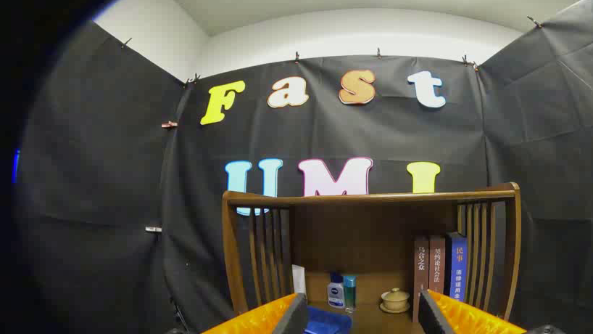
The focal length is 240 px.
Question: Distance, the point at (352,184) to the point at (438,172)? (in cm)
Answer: Straight line: 44.8 cm.

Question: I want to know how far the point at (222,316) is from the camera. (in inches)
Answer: Approximately 43.3 in.

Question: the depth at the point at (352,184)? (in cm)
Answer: Depth: 113.0 cm.

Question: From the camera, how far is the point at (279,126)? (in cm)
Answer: 131.2 cm.

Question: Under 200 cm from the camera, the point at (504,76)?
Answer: Yep.

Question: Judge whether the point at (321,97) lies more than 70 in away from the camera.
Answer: Nope.

